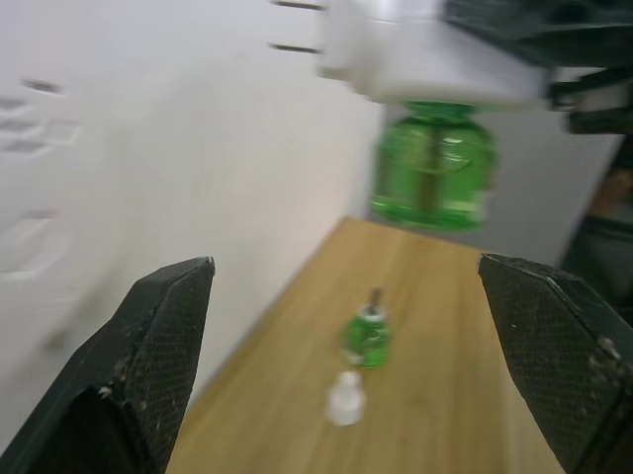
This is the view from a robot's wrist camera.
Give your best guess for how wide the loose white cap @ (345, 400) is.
It measures about 3.0 cm.
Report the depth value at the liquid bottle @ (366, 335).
Approximately 33.5 cm.
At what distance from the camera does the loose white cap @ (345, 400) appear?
Estimated at 29.5 cm.
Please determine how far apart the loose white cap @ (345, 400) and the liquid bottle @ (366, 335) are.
Roughly 6.0 cm in a straight line.
